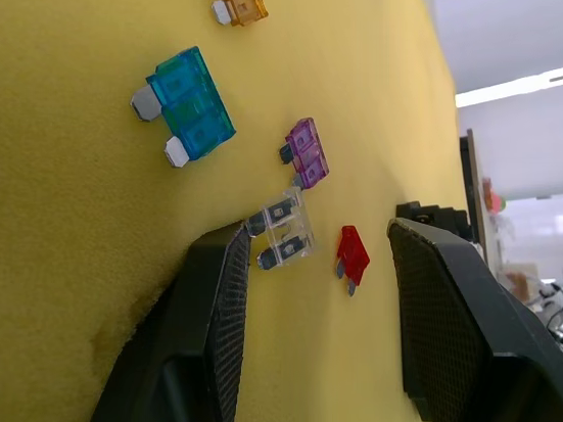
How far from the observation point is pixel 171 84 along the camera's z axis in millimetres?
75

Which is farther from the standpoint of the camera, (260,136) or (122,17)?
(260,136)

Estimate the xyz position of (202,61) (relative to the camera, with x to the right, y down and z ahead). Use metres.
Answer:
(-0.016, -0.031, 0.081)

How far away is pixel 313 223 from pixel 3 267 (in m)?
0.090

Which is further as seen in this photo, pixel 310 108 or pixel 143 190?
pixel 310 108

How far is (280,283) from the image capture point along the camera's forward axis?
107 millimetres

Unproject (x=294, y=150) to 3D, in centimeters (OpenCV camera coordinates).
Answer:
(0.4, -1.8, 11.9)

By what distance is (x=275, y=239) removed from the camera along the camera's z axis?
3.95 inches

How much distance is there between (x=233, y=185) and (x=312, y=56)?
0.241 feet

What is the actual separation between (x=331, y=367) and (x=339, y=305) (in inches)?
0.87

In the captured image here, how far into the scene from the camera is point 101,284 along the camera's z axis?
62 millimetres

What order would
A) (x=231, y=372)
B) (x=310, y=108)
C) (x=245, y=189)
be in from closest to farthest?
1. (x=231, y=372)
2. (x=245, y=189)
3. (x=310, y=108)

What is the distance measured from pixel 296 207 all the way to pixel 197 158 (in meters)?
0.034

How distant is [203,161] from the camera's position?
0.087 meters

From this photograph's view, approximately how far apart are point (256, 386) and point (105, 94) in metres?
0.068

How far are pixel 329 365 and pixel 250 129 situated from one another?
0.247 feet

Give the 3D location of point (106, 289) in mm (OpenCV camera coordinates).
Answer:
(-28, 12, 63)

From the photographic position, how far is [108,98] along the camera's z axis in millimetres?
68

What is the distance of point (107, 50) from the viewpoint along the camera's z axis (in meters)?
0.069

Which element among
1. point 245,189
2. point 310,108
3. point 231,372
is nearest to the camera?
point 231,372

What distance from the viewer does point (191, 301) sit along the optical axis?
0.063 meters

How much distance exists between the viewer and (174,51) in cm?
8.3

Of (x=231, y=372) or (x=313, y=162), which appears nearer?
(x=231, y=372)
